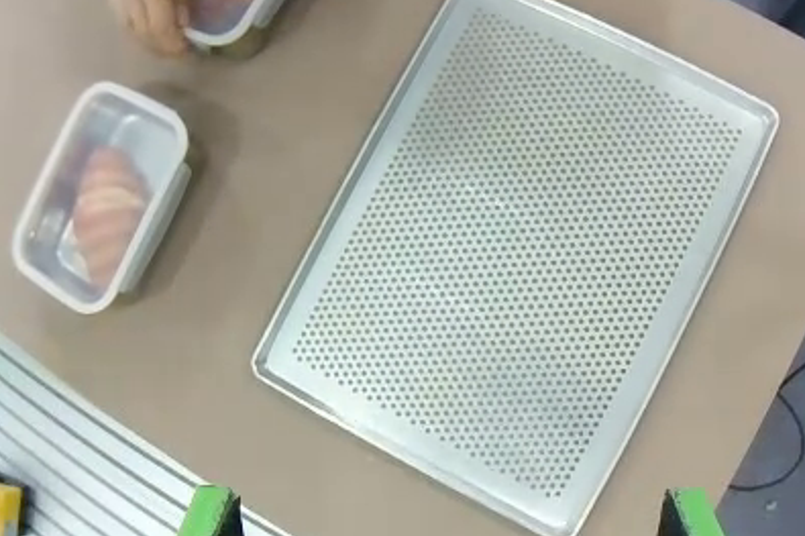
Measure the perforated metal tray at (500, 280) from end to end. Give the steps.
Physical size ≈ 40.9 cm
Opposite edges: (406, 461), (629, 37)
Apparent size = √((629 - 406)² + (461 - 37)²) = 479 px
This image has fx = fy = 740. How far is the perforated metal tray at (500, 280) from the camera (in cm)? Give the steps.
Depth = focal length × physical size / apparent size = 740 × 40.9 / 479 = 63.2 cm
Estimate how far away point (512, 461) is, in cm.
59.5
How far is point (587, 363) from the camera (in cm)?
59.5
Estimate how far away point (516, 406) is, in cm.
59.9
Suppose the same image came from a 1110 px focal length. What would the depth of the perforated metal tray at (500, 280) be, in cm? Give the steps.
Depth = focal length × physical size / apparent size = 1110 × 40.9 / 479 = 94.8 cm
